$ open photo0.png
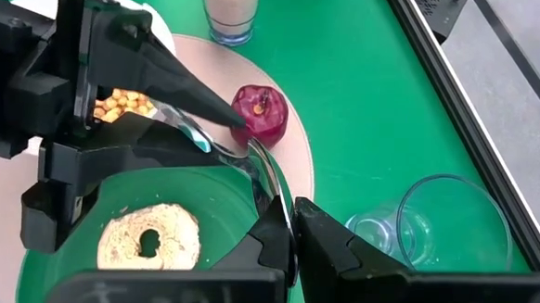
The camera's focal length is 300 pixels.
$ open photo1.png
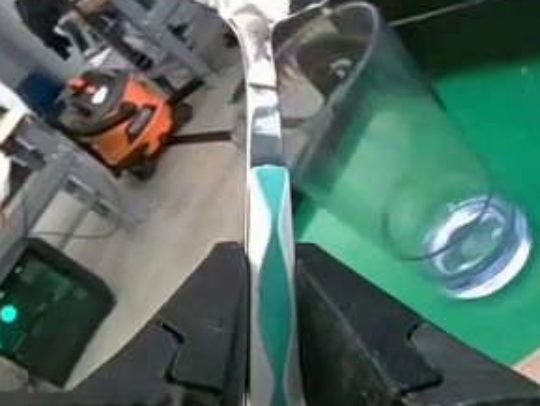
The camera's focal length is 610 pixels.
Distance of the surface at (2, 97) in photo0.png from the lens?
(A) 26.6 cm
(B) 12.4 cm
B

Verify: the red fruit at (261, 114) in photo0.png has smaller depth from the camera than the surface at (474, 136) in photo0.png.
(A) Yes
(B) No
A

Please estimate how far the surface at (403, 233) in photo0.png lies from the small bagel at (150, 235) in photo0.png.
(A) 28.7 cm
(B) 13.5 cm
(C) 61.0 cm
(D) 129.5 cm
A

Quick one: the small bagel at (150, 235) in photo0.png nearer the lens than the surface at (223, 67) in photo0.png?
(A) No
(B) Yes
B

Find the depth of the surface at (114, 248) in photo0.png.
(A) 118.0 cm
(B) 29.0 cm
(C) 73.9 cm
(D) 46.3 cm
B

